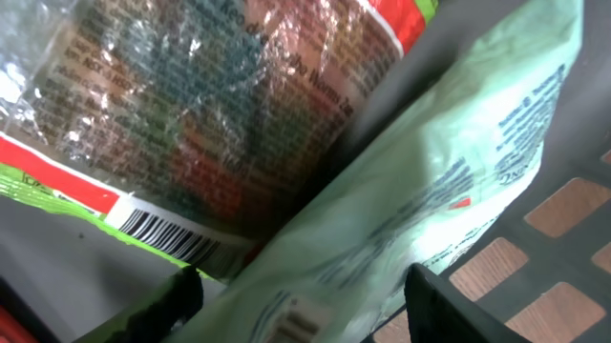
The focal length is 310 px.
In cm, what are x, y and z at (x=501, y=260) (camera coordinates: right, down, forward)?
(7.1, 3.2, 11.2)

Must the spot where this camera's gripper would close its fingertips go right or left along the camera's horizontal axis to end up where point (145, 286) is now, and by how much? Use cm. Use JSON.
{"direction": "left", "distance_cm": 5.4}

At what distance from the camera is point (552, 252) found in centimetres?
10.5

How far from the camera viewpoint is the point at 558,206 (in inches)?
4.45

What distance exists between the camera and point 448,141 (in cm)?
7.2

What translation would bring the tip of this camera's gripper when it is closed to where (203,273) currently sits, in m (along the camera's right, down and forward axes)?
(-0.031, -0.002, 0.001)

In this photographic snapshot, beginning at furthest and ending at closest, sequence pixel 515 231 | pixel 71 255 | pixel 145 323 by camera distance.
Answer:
1. pixel 515 231
2. pixel 71 255
3. pixel 145 323

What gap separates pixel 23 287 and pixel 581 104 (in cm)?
20.7

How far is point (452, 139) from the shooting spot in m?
0.07

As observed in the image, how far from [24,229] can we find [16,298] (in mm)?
25

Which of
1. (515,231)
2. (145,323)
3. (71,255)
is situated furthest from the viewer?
(515,231)

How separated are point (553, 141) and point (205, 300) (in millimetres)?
146

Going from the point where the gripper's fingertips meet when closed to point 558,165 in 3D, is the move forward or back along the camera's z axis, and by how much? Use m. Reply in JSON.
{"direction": "forward", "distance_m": 0.025}

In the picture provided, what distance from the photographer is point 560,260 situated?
103mm

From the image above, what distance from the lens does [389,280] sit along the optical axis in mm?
81

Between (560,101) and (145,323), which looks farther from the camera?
(560,101)

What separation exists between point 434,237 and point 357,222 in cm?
2.6

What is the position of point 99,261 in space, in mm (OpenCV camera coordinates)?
(-66, 28, 98)

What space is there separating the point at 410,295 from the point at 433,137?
49 mm

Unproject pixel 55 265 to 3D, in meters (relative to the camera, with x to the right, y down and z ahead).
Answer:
(-0.078, 0.029, 0.095)

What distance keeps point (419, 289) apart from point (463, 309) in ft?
0.06

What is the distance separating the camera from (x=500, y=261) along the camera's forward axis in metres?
0.11

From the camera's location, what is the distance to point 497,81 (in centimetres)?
7.2

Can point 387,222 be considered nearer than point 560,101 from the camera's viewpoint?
Yes

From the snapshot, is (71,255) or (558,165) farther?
(558,165)

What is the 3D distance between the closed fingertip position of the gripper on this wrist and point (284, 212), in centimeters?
2.2

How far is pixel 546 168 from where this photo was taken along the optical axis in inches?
4.83
